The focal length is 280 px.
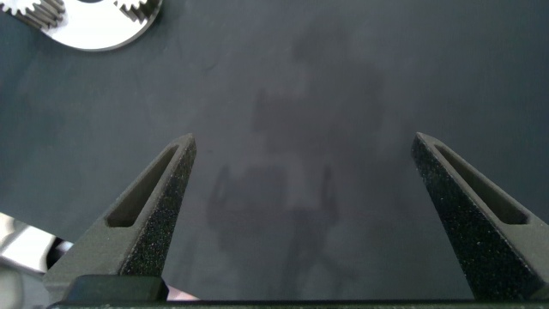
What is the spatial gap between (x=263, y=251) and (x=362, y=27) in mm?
258

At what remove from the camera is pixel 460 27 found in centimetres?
30.4

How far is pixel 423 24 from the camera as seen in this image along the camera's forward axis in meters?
0.302

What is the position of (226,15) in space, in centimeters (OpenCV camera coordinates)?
(-5.3, -14.5, 28.8)

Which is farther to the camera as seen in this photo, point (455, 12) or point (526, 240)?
point (455, 12)

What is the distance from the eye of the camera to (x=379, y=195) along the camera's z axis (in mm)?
294

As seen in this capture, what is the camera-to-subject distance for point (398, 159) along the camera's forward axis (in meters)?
0.296

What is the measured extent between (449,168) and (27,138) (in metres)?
0.353

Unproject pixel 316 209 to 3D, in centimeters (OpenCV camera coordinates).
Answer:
(3.9, 5.7, 28.9)

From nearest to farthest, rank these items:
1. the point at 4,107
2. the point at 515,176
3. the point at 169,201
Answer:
the point at 169,201
the point at 4,107
the point at 515,176

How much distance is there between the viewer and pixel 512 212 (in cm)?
8.2

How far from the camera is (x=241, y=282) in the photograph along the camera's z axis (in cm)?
28.2

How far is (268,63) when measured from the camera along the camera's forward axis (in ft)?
0.949

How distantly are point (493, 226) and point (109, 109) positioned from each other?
31.2cm

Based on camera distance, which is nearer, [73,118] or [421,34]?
[73,118]

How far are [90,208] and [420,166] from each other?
29.6 centimetres

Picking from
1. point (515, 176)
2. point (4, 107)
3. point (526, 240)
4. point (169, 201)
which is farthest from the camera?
point (515, 176)

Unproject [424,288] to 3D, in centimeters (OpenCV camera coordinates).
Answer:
(15.5, 14.3, 29.5)

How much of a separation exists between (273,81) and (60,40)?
0.691ft

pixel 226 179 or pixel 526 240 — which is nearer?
pixel 526 240

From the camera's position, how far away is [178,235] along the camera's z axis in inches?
10.99

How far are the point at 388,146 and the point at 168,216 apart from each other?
255mm

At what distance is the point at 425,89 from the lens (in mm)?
300
